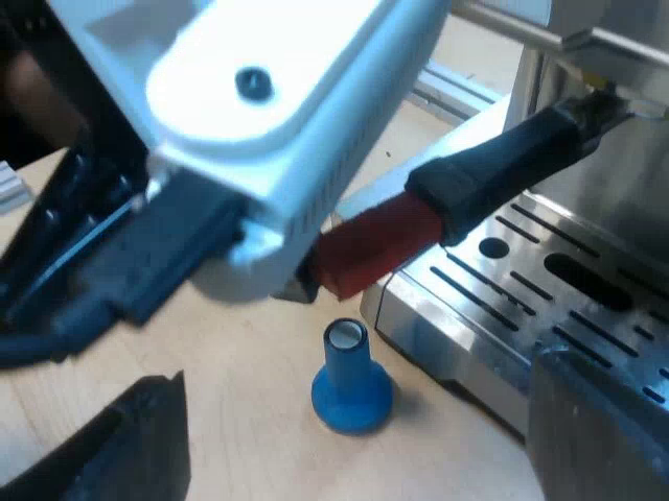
Does the camera see the surface at [129, 348] from a shorter distance than the surface at [616, 425]? True or false? Answer: False.
Let me check the distance from the surface at [504, 28] to the surface at [129, 348]. Report lengths in centimetres. Answer: 32.1
Camera-to-surface at [585, 421] range, in centimetres? Answer: 9.1
Need depth of the surface at [642, 108] from the camera. Report lengths in centimetres. Answer: 26.0
Camera-wise, the surface at [465, 461] or the surface at [504, 28], which is closer? Answer: surface at [504, 28]
How far from the camera would you say the surface at [481, 467] is, in centimetres? Answer: 36.7
I'd like to know the distance between the surface at [585, 421] and the surface at [642, 108]. Report lengths in centimetres. Answer: 20.8
